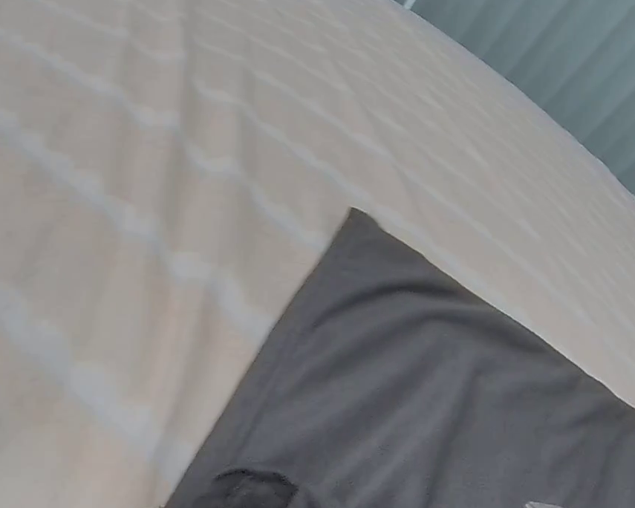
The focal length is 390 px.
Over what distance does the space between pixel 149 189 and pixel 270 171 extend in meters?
0.09

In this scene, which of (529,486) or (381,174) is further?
(381,174)

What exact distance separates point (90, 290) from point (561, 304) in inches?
15.64

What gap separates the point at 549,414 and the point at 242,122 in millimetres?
319

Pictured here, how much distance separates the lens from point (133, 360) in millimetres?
154

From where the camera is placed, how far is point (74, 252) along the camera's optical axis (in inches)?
6.89

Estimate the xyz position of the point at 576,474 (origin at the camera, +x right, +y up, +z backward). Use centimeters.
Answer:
(18.2, -14.8, -20.5)

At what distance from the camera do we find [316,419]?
16.2 cm

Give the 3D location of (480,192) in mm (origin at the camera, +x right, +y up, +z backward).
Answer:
(179, 72, -411)

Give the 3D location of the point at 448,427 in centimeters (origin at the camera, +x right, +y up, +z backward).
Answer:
(7.2, -9.3, -18.9)

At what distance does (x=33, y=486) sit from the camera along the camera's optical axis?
106mm

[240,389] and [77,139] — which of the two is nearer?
[240,389]

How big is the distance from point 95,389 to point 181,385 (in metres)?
0.04

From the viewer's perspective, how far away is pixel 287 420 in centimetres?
15.7

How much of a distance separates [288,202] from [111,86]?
166 mm

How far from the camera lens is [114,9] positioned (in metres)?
0.36

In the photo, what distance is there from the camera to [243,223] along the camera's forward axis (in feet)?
0.76

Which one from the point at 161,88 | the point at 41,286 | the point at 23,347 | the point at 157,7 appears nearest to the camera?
the point at 23,347

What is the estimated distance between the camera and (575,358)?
299 millimetres

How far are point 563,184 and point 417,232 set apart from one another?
1.608 feet

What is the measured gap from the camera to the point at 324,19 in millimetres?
591

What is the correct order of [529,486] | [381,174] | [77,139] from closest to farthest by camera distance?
[529,486], [77,139], [381,174]

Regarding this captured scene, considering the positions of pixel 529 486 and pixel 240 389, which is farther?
pixel 529 486
